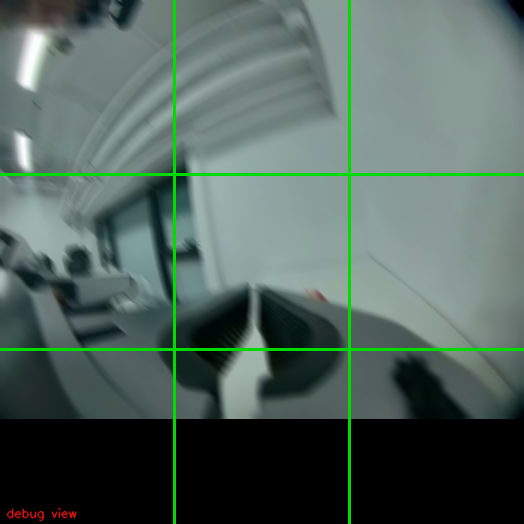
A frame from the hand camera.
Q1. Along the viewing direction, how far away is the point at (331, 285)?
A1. 0.51m.

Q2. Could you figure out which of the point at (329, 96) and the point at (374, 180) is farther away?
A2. The point at (329, 96).

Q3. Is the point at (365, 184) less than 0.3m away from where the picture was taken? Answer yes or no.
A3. No.

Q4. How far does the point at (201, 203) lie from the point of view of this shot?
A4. 0.96m.

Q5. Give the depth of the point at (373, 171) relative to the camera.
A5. 0.51m.

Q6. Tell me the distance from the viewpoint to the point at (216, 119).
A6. 0.99m.

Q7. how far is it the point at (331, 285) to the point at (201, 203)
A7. 0.90m.

